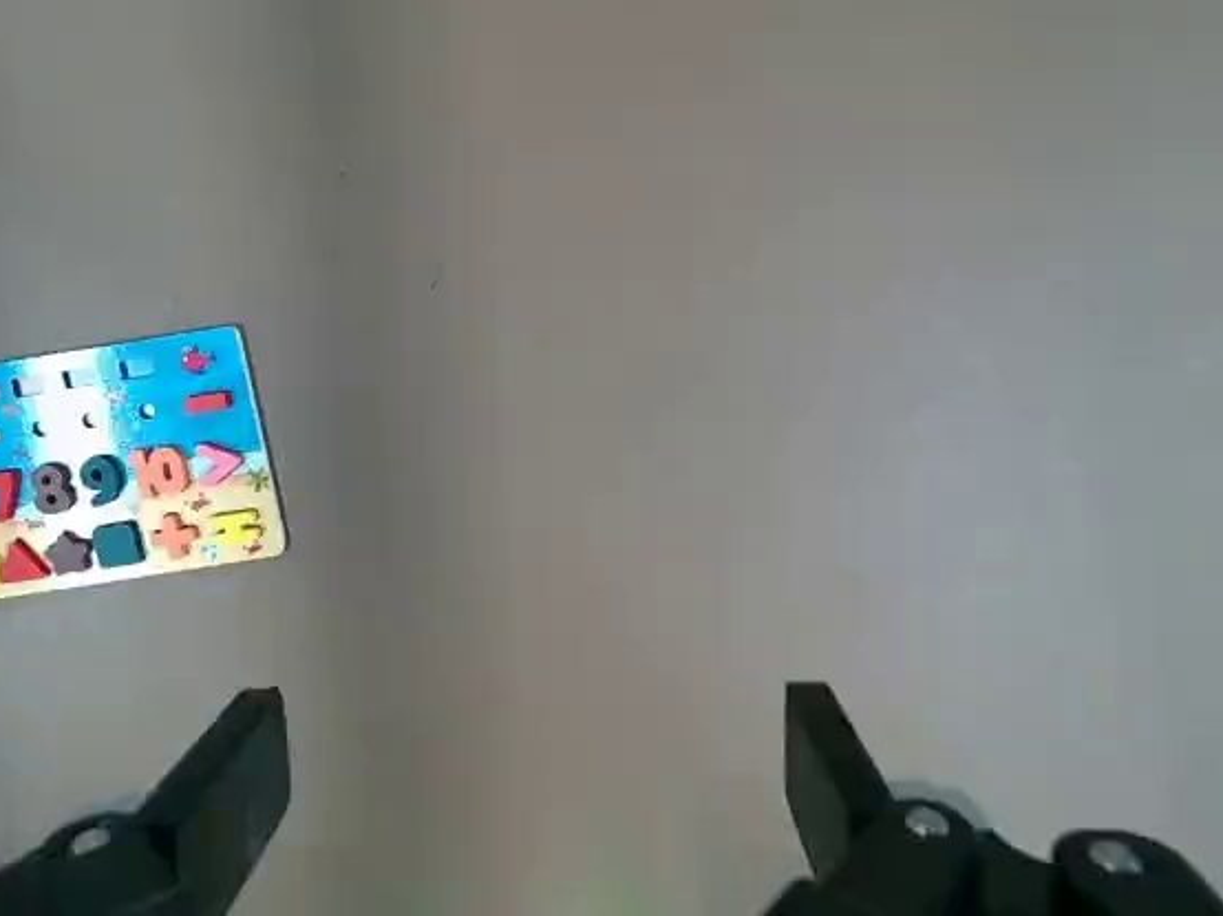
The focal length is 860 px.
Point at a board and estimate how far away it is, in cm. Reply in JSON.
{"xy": [98, 464], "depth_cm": 63.8}
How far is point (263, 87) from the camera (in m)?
0.608
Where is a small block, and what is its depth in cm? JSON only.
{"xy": [118, 546], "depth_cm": 64.7}
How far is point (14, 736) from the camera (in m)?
0.671
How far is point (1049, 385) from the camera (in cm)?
63.9
